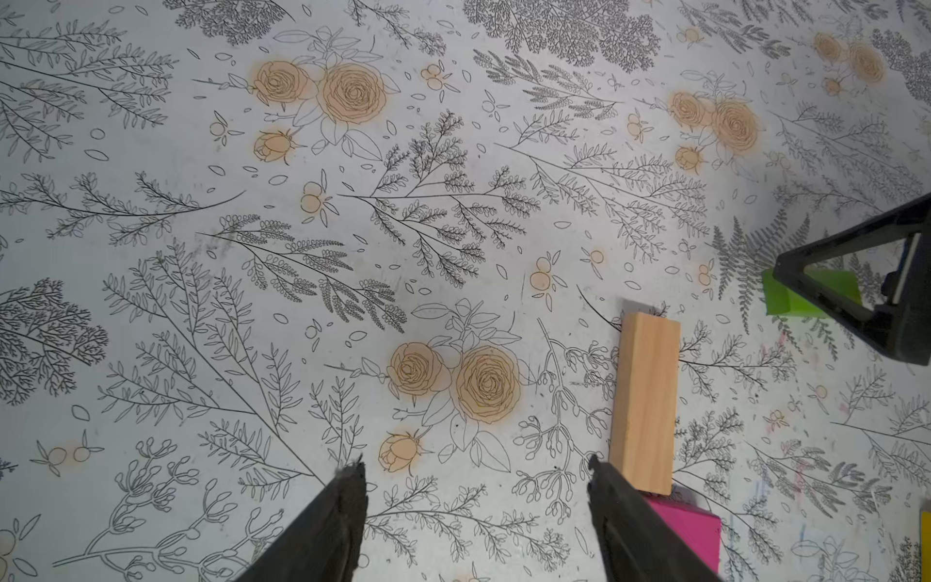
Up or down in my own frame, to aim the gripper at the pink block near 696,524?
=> down
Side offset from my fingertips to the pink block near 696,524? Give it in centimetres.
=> right: 11.9 centimetres
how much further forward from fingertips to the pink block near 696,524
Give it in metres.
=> 0.039 metres
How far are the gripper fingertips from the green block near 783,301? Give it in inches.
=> 9.5 inches
